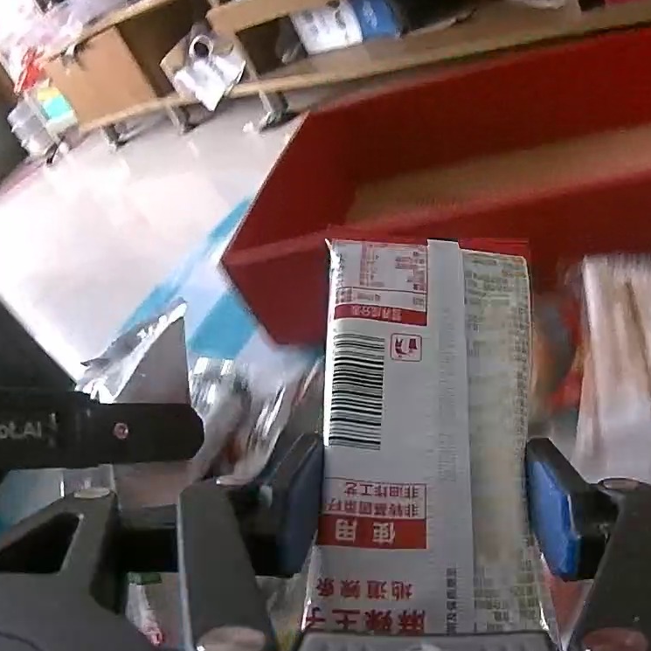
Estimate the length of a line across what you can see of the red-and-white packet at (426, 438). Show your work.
Actual size ≈ 4.0 cm
Opposite edges: (322, 437), (526, 439)
Apparent size = √((526 − 322)² + (439 − 437)²) = 204 px
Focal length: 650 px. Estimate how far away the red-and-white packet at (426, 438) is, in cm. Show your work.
Depth = focal length × actual size ÷ apparent size = 650 × 4.0 ÷ 204 = 12.7 cm
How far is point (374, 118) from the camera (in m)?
0.47
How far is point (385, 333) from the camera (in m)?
0.13
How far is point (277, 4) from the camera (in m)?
1.12
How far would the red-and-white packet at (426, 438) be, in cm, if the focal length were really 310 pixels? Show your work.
Depth = focal length × actual size ÷ apparent size = 310 × 4.0 ÷ 204 = 6.1 cm
